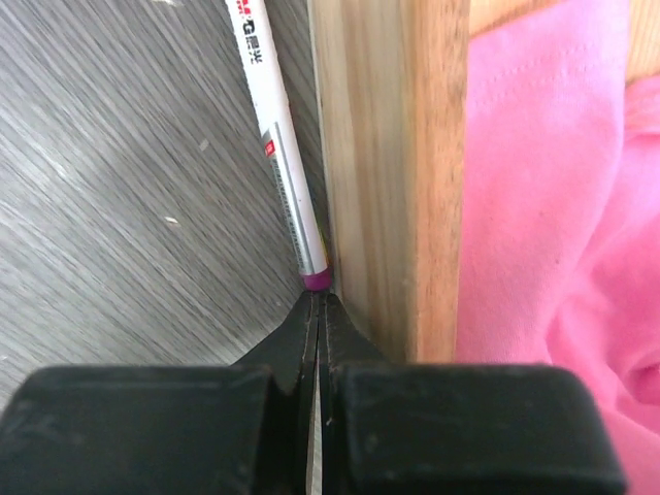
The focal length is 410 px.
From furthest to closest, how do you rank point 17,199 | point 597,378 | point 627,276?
point 597,378, point 627,276, point 17,199

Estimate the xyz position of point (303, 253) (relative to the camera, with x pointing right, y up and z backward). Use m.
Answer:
(-0.007, 0.000, -0.133)

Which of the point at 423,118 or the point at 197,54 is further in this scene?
the point at 197,54

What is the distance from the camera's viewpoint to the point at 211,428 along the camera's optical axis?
3.1 cm

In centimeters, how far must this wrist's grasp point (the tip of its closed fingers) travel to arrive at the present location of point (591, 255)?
11.8

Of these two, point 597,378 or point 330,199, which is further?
point 597,378

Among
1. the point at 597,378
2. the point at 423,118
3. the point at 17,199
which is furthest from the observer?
the point at 597,378

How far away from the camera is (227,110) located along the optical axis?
0.118 meters

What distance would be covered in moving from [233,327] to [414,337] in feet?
0.220

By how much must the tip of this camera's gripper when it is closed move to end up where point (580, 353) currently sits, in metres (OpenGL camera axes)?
(0.135, -0.035, -0.059)

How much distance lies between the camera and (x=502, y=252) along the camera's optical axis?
0.131 metres

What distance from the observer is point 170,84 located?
11.0 centimetres

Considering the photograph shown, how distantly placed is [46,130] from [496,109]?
13.4cm

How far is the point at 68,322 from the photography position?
0.400 ft

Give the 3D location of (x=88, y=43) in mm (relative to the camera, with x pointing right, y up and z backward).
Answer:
(-59, 52, -100)

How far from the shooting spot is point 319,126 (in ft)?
0.421

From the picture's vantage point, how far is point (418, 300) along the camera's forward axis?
0.338 ft

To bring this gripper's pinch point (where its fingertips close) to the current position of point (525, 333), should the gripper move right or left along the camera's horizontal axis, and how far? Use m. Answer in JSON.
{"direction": "right", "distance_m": 0.065}

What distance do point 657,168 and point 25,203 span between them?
8.41 inches

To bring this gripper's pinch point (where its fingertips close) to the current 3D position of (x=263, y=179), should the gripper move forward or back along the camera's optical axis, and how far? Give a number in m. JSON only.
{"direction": "back", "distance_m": 0.020}

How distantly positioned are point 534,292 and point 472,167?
4.6 cm

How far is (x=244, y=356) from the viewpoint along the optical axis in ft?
0.288

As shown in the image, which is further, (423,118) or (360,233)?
(360,233)

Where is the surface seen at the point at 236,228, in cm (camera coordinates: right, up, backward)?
(-2.8, 0.8, -13.2)

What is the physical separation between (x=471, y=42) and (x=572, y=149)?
48mm

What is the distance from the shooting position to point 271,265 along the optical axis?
0.463ft

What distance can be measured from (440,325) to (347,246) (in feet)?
0.128
